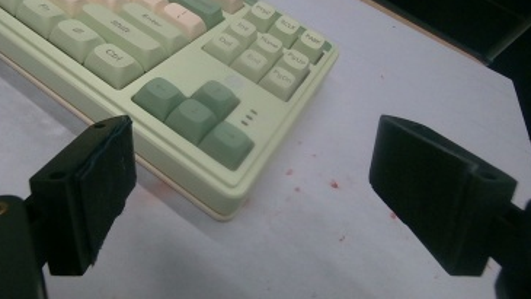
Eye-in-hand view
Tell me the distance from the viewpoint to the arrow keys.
5.4 inches
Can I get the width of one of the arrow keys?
0.7 inches
